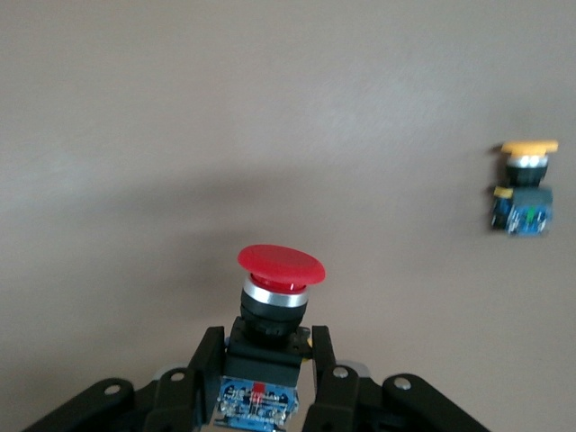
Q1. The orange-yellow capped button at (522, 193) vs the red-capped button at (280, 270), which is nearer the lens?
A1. The red-capped button

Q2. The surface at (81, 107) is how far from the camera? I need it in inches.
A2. 11.8 in

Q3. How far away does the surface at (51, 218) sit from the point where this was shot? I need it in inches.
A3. 12.6 in

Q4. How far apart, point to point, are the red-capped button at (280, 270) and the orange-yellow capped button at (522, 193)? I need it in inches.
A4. 9.4 in

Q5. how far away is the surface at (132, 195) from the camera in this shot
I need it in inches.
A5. 12.4 in

